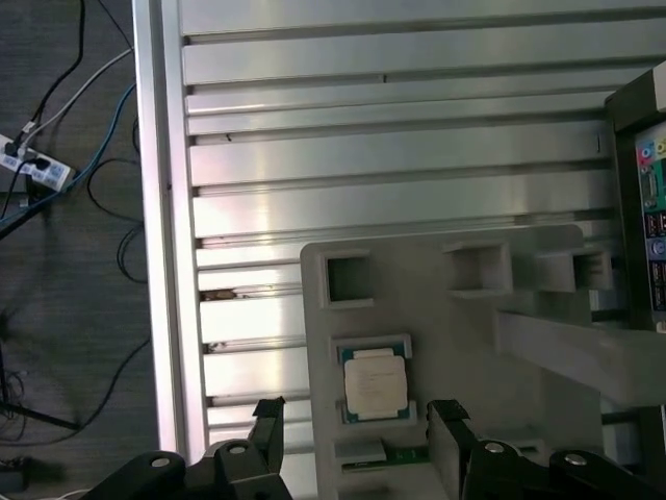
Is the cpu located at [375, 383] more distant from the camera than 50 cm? no
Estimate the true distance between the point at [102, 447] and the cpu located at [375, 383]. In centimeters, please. 112.9 cm
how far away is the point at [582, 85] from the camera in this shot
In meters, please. 0.323 m
